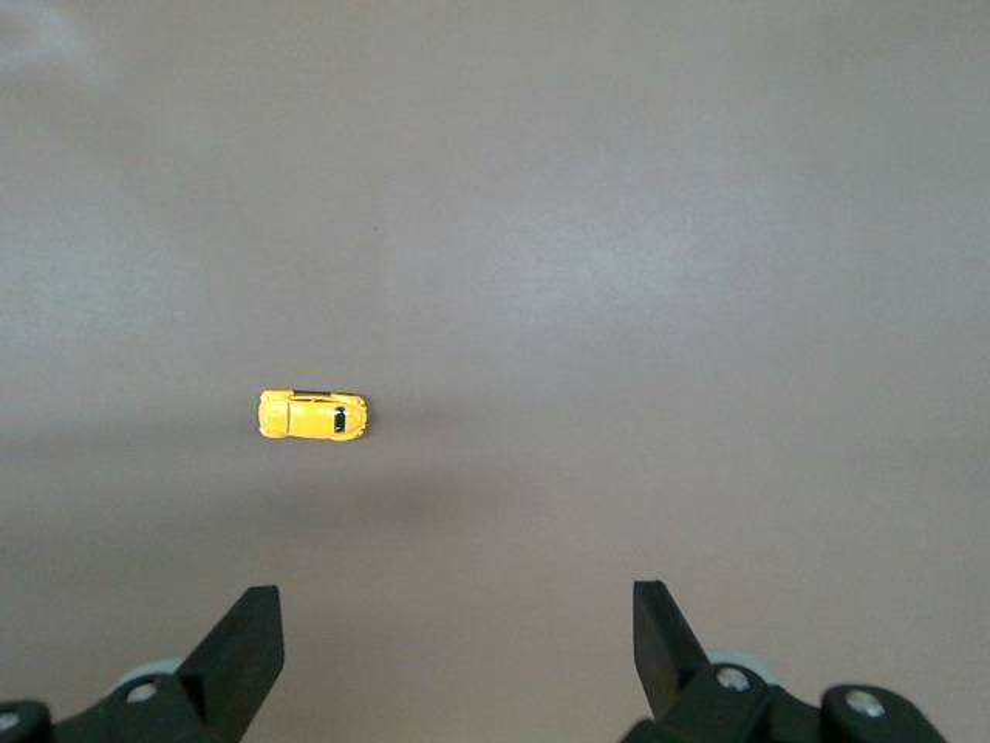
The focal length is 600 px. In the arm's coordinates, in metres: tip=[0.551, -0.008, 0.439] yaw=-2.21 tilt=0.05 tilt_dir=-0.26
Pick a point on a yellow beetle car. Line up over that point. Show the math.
Yellow beetle car: at (331, 417)
Where the gripper would land: (492, 403)
Error right in the picture ≈ -0.152 m
Error up in the picture ≈ -0.008 m
Picture right, in the arm's axes = (cos(yaw), sin(yaw)) = (cos(-2.21), sin(-2.21)) = (-0.597, -0.803)
Picture up, in the arm's axes = (-sin(yaw), cos(yaw)) = (0.803, -0.597)
Move = error right · picture right + error up · picture up = -0.152 · (-0.597, -0.803) + (-0.008) · (0.803, -0.597) = (0.084, 0.127) m
New position = tip + move = (0.551, -0.008) + (0.084, 0.127) = (0.635, 0.119) m
Distance to move = √(0.084² + 0.127²) = 0.152 m
Already lined up (within 0.02 m)? 0.152 ≥ 0.02, so no
